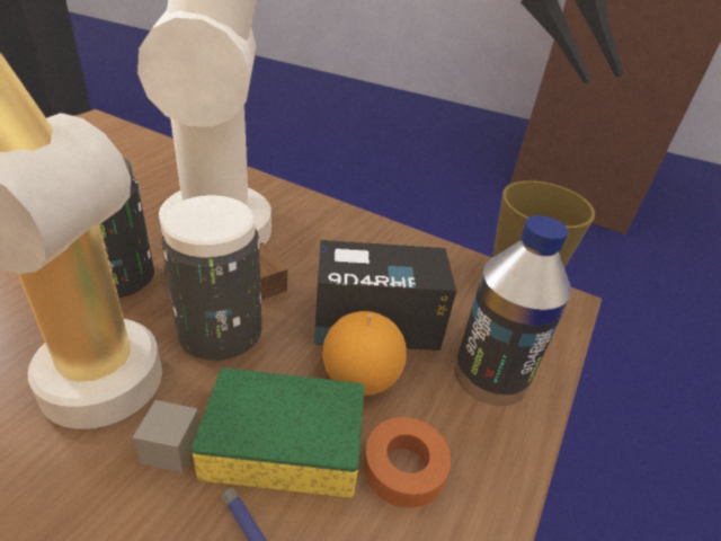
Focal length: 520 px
<question>how far is it the box at (386, 289) to the block at (167, 436)</question>
<answer>8.0 inches.</answer>
<question>how far is it the bottle at (514, 315) to the jar at (213, 275)</question>
<answer>9.0 inches.</answer>
<question>how far is it the spot at pixel (371, 269) to the spot at pixel (648, 220)</question>
<answer>74.2 inches.</answer>
<question>how far is it the spot at pixel (466, 366) to the spot at pixel (614, 225)</question>
<answer>65.9 inches.</answer>
<question>how far is it the spot at pixel (525, 312) to the spot at pixel (426, 266)</question>
<answer>4.4 inches.</answer>
<question>Tell me whether the bottle at (514, 315) is closer to the camera than the spot at pixel (466, 366). Reply YES or NO.</question>
<answer>YES.</answer>
<question>What's the camera depth reading for the jar at (213, 275)?</question>
<answer>15.4 inches.</answer>
<question>How far from the camera would you say the block at (167, 436) is?</question>
<answer>14.0 inches.</answer>
